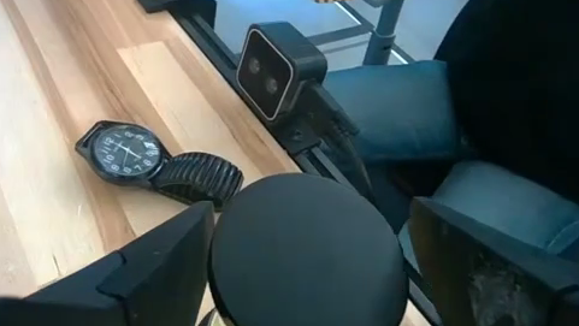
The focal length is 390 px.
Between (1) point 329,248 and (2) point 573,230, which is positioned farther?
(2) point 573,230

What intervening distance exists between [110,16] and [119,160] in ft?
0.49

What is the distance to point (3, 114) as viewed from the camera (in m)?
0.21

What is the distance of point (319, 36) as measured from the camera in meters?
1.83

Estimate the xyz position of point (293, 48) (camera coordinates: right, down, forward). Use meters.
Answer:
(0.002, -0.064, 0.216)

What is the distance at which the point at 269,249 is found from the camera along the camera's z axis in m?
0.09

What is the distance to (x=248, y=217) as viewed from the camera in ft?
0.30

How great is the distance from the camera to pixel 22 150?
7.71 inches

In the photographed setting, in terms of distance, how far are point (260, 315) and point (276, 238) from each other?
17 mm

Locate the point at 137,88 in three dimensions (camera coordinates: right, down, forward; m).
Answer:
(-0.096, -0.047, 0.241)

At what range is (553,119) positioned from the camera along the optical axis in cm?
51.3

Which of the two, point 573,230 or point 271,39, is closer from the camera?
point 271,39

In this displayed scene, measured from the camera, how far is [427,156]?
673 millimetres

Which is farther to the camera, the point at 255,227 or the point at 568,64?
the point at 568,64

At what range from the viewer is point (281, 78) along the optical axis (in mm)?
219

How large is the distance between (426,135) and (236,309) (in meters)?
0.62

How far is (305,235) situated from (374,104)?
563 mm

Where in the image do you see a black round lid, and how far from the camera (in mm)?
(308, 246), 90 mm
